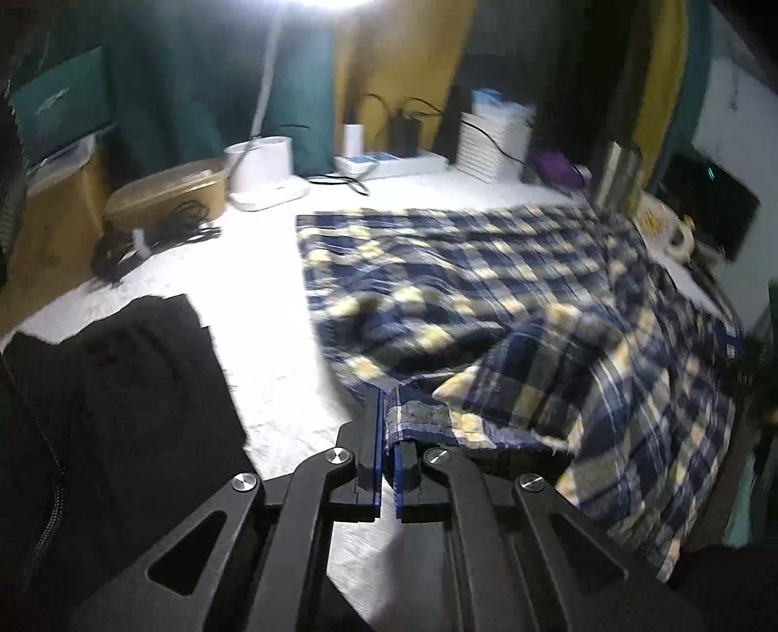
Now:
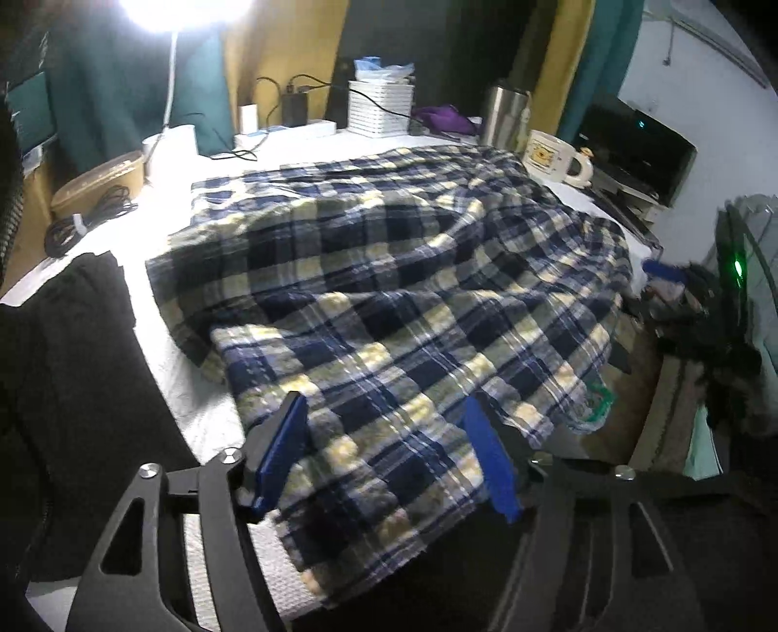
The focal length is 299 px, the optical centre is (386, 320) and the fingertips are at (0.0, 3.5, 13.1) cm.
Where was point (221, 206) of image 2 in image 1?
[346, 259]
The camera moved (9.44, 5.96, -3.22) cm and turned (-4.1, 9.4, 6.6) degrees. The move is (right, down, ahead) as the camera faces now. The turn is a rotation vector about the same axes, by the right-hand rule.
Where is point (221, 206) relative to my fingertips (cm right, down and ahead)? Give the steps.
In image 1: (346, 259)
Lens distortion: too large to triangulate
Estimated depth ~ 25.1 cm
Right of the camera ~ -16.7 cm
Down from the camera ~ -11.5 cm
From the fingertips = (right, down, depth) - fingertips = (-16.7, -11.5, 25.1) - (0.0, 3.5, 13.1) = (-16.7, -15.0, 12.0) cm
Between the fingers? no
